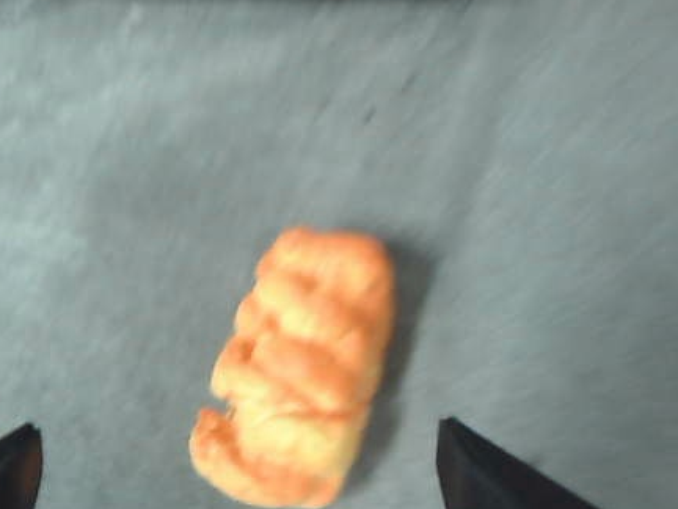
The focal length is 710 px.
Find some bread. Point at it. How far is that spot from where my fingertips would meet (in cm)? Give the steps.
Where the fingertips would meet: at (244, 444), depth ~ 12.3 cm
Bread: at (300, 365), depth ~ 25.2 cm
Forward = object depth - fingertip depth = 25.2 - 12.3 = 12.9 cm
Right of the fingertips ~ 2.1 cm
Down from the fingertips ~ 0.3 cm
Distance = sqrt(forward**2 + right**2 + down**2) = sqrt(12.9**2 + 2.1**2 + 0.3**2) = 13.1 cm
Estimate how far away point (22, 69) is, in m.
0.43
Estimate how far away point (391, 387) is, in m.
0.27
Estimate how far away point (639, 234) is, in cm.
25.5
